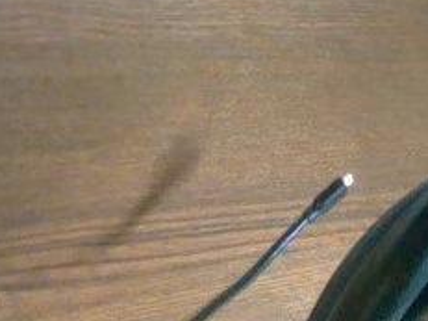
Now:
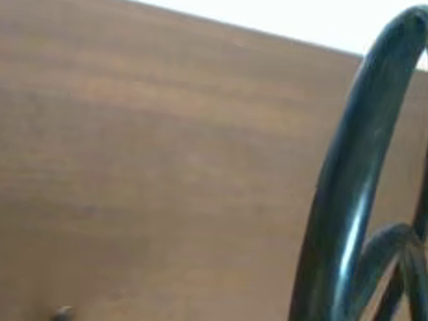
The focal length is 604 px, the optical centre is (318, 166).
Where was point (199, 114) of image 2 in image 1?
out of view
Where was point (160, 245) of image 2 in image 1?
[135, 81]
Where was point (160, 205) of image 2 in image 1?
[129, 34]
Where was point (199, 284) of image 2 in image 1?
[187, 121]
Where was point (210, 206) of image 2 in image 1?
[190, 31]
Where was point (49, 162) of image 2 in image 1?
out of view
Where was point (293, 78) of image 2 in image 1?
out of view
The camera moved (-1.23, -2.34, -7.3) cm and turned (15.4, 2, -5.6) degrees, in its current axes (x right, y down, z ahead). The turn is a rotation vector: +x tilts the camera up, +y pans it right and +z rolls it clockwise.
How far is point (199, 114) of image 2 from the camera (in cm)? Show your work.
Same point in image 1: out of view, so can't triangulate
Estimated depth ≈ 59.2 cm
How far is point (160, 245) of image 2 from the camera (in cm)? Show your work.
Same point in image 1: (135, 81)
Lens distortion: small
With the camera's turn undone = (135, 81) rotated by (-15.4, -2, 5.6) degrees = (114, 225)
Disparity in x = 114 - 160 = -46 px
Pixels from centre = 114 - 318 = -204 px
Depth = (focal length * move right - pixels from centre * move ahead) / disparity = (604 * (-1.23) - (-204) * (-7.3)) / (-46) = (-742.92 - 1489.2) / (-46) = -2232.12 / (-46) = 48.5 cm
